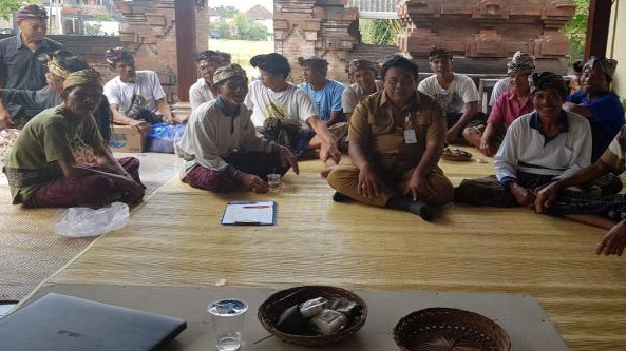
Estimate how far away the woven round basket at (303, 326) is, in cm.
158.2
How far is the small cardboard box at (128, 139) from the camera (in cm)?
532.4
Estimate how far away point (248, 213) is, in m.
3.37
